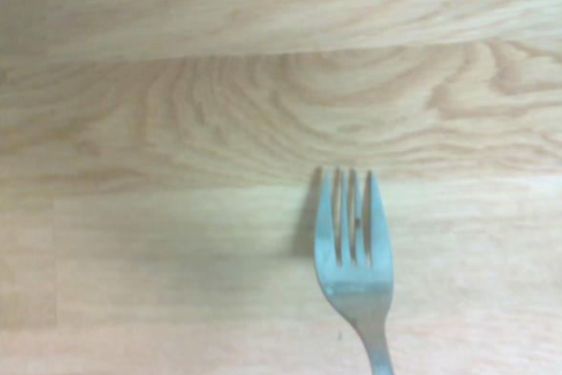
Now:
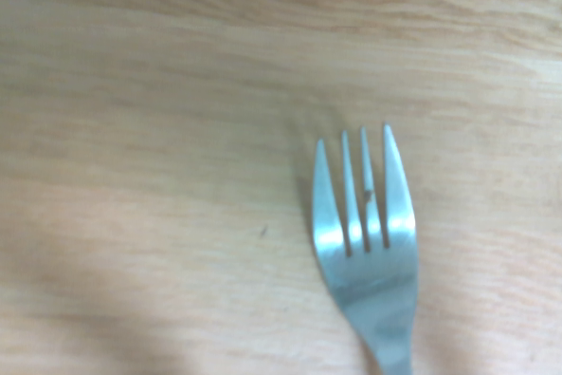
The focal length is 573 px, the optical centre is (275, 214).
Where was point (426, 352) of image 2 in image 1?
out of view
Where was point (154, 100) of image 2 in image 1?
[244, 249]
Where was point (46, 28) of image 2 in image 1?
[159, 208]
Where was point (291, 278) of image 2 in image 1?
[366, 369]
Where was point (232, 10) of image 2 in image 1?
[293, 174]
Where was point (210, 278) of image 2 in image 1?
out of view
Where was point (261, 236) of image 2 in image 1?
[338, 340]
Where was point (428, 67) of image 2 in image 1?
[446, 195]
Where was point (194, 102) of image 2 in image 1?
[274, 246]
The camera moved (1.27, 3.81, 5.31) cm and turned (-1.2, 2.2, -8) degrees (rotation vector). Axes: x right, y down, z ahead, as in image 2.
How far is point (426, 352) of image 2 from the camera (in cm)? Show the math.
In image 1: out of view, so can't triangulate
Depth by eye: about 16.3 cm
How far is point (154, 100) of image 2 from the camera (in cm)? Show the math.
In image 1: (244, 249)
Lens distortion: small
Corrected for the turn = (244, 249) rotated by (1.2, -2.2, 8) degrees = (218, 231)
Disparity in y = 231 - 100 = 131 px
Pixels from centre = 231 - 214 = 17 px
Depth = (focal length * move down - pixels from centre * move ahead) / disparity = (573 * 3.81 - 17 * 5.31) / 131 = (2183.13 - 90.27) / 131 = 2092.86 / 131 = 16.0 cm
